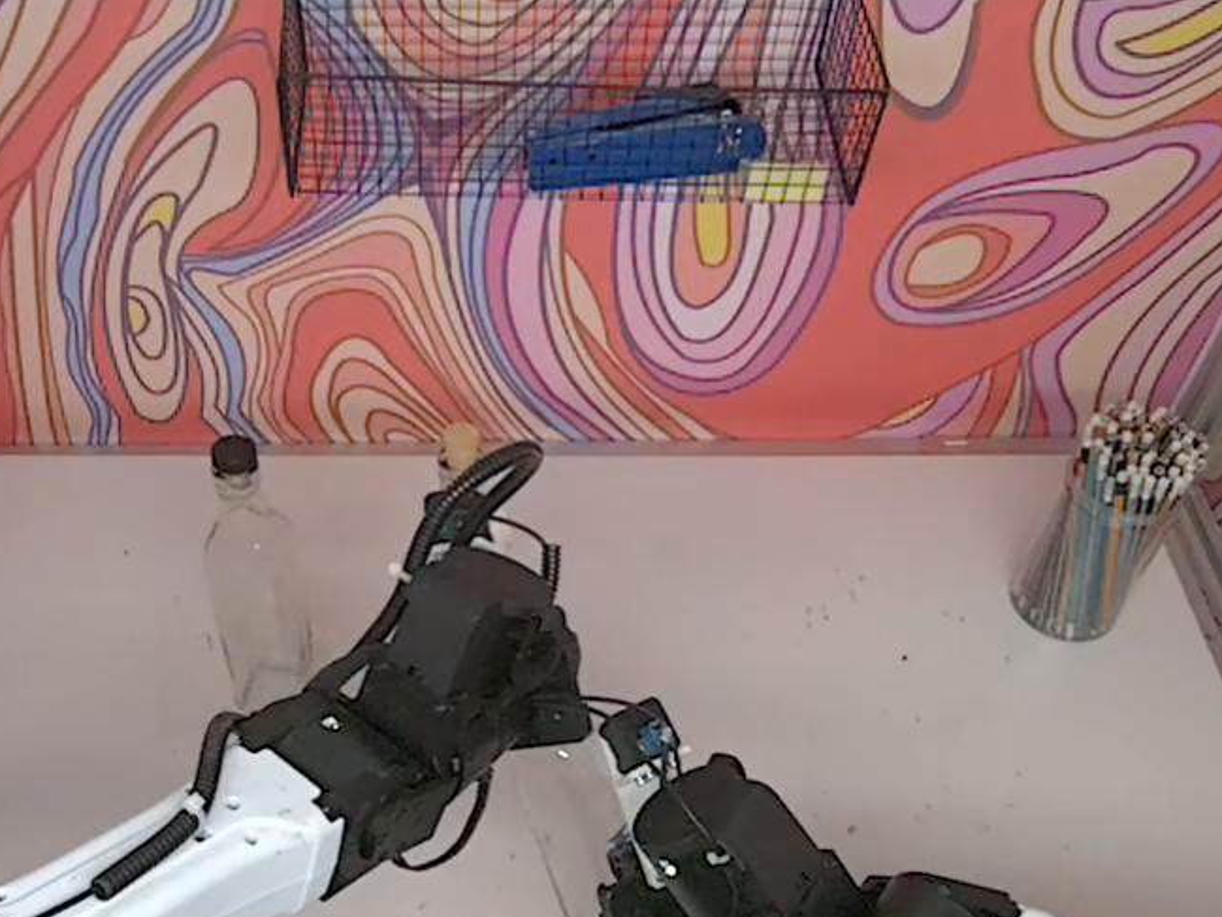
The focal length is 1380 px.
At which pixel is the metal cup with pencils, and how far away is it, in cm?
(1128, 471), 96.8 cm
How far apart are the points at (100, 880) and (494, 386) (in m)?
0.792
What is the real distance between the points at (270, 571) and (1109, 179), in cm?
70.1
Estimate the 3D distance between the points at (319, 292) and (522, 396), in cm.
20.8
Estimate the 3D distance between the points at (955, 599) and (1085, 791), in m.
0.185
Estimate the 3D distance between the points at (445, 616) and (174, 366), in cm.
65.7
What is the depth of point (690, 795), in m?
0.647
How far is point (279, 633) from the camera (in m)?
0.955
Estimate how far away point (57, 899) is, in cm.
49.5
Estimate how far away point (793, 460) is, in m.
1.250
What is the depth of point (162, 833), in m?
0.526
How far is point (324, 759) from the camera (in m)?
0.608
